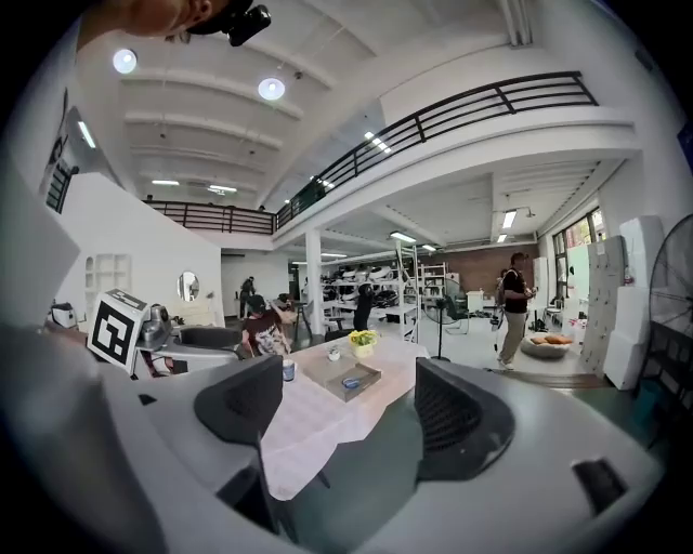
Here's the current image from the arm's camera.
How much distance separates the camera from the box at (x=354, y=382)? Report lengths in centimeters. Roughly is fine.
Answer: 68 cm.
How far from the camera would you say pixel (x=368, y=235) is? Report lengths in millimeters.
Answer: The depth is 4946 mm.
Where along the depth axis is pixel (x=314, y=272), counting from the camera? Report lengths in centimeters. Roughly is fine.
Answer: 350 cm or so.
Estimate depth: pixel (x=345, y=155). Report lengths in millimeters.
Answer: That's 2793 mm.
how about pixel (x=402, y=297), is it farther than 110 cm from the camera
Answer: yes
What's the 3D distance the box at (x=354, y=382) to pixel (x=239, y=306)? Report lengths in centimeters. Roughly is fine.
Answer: My estimate is 592 cm.
